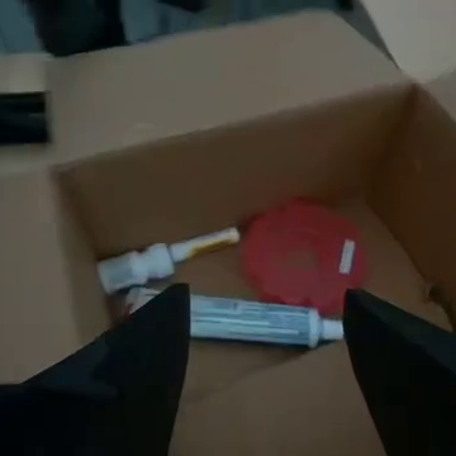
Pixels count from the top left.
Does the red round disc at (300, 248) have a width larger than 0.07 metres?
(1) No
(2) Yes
2
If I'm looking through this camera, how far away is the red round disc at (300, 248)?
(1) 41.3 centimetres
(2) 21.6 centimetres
1
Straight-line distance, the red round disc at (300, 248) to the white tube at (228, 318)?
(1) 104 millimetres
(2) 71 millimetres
1
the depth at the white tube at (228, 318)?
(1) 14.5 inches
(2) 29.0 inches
1
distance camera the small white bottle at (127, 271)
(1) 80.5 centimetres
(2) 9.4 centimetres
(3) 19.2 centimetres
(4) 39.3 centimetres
4
